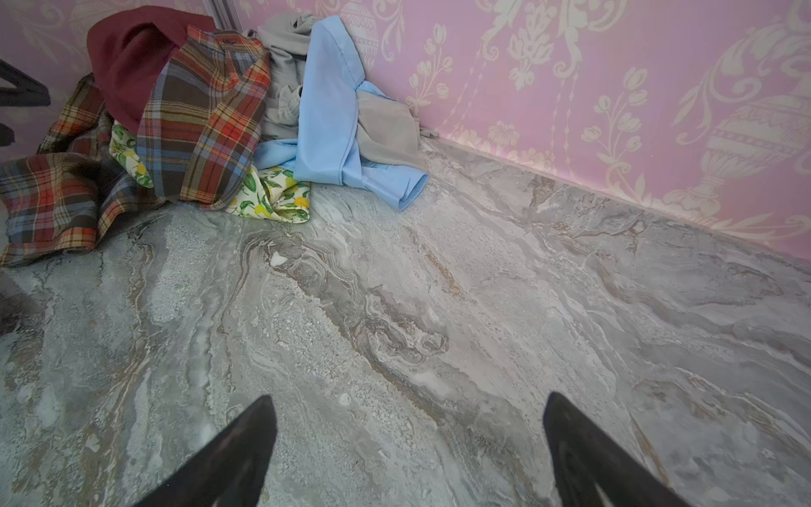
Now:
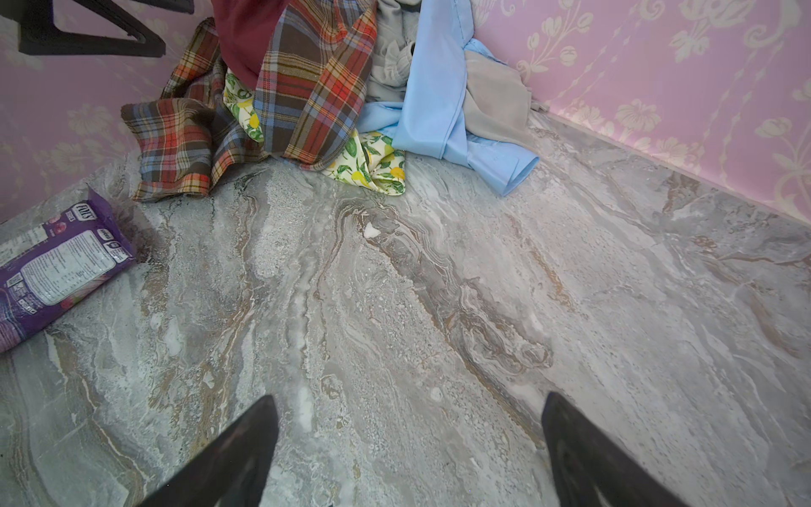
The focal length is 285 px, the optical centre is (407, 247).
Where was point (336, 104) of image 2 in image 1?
[228, 144]
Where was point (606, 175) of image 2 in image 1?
[485, 183]
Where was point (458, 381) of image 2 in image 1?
[365, 383]
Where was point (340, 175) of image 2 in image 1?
[243, 211]
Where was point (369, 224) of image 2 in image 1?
[275, 253]
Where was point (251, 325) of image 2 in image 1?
[146, 374]
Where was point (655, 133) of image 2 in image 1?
[519, 146]
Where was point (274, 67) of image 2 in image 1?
[157, 115]
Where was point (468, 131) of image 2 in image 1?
[363, 158]
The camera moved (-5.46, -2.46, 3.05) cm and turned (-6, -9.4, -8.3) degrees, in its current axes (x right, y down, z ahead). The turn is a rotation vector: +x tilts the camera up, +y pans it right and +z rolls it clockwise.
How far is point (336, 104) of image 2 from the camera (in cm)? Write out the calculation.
Match in image 1: (228, 144)
Lens distortion: small, but non-square pixels can throw off triangulation
Depth ≈ 31.6 cm
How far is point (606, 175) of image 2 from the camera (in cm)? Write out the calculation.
Match in image 1: (485, 183)
Lens distortion: small
Without the rotation = (485, 183) rotated by (6, 9.4, 8.3) degrees = (553, 162)
Disparity in x = 553 − 606 = -53 px
Pixels from centre = 553 − 407 = 146 px
Depth = (focal length × move right − pixels from centre × move ahead) ÷ disparity = (285 × (-5.46) − 146 × 3.05) ÷ (-53) = (-1556.1 − 445.3) ÷ (-53) = -2001.4 ÷ (-53) = 37.8 cm
